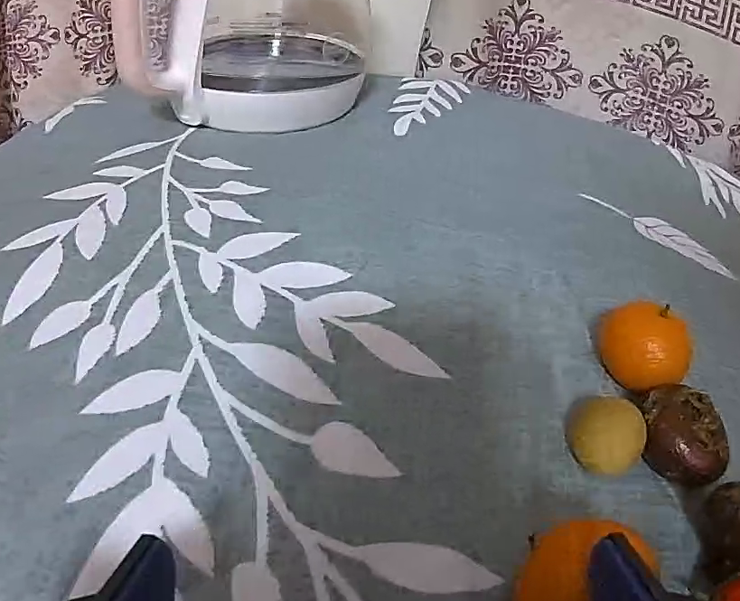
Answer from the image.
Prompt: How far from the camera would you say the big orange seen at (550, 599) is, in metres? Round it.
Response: about 0.11 metres

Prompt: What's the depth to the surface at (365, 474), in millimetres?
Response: about 163 millimetres

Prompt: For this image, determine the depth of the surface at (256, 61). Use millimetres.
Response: about 367 millimetres

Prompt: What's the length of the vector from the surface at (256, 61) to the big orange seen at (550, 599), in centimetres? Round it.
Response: about 37 centimetres

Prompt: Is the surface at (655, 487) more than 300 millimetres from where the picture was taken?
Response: no

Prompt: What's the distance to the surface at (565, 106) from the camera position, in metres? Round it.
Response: about 0.54 metres

